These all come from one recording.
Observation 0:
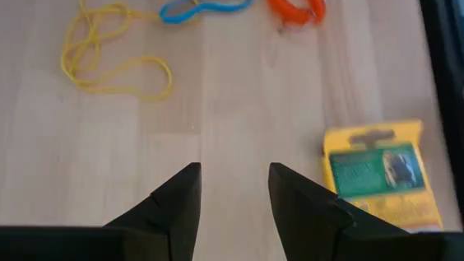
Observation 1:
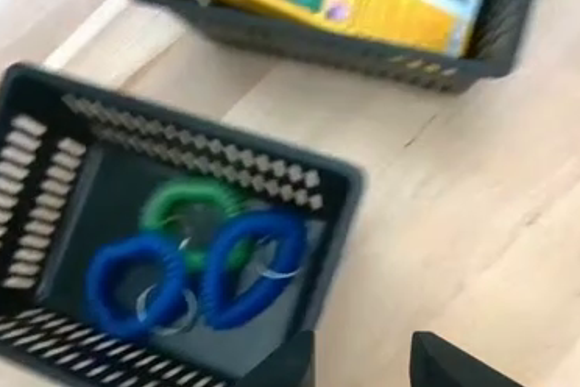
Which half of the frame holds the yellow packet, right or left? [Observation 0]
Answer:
Right
